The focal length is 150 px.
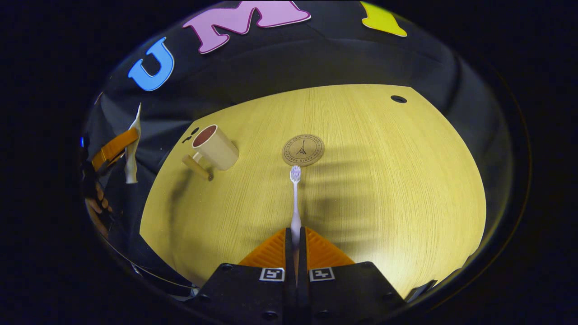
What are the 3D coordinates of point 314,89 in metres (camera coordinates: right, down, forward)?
(0.091, -0.323, 0.460)

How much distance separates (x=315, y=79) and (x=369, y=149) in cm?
36.4

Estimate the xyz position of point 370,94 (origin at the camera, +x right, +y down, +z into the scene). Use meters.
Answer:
(0.260, -0.266, 0.364)

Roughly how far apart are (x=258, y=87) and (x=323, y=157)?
1.378ft

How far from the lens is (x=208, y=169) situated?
347 mm

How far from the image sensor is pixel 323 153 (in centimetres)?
27.3

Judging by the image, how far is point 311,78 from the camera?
1.387ft

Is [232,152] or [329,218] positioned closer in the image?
[329,218]

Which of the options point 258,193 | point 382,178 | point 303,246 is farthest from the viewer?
point 258,193

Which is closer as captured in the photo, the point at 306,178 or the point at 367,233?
the point at 367,233

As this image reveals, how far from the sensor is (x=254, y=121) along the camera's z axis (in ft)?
1.388

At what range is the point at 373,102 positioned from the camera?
334 mm

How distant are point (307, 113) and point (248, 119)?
201 mm

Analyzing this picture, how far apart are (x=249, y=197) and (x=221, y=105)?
0.540 metres

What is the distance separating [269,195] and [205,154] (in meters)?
0.168

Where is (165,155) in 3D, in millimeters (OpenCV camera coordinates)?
(-801, -80, 683)

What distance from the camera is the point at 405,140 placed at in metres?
0.232

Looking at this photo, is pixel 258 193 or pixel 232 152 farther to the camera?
pixel 232 152

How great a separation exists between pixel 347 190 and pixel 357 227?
0.069 m

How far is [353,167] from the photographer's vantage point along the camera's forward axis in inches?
9.32

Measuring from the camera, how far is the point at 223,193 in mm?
283

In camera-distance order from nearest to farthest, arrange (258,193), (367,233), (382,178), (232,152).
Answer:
1. (367,233)
2. (382,178)
3. (258,193)
4. (232,152)

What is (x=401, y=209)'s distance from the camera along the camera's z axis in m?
0.165
